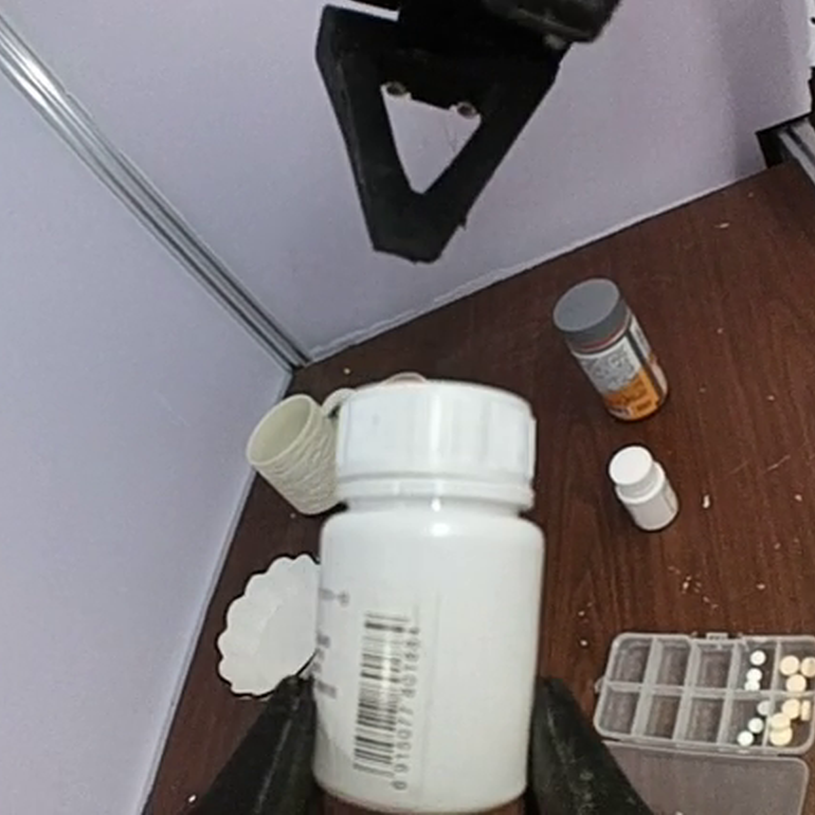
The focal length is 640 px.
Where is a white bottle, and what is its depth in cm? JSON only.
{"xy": [431, 563], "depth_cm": 7.7}
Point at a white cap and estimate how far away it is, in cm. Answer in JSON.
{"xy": [410, 436], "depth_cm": 8.3}
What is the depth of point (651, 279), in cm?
58.0
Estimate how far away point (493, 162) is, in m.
0.15
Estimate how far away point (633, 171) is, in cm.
68.2
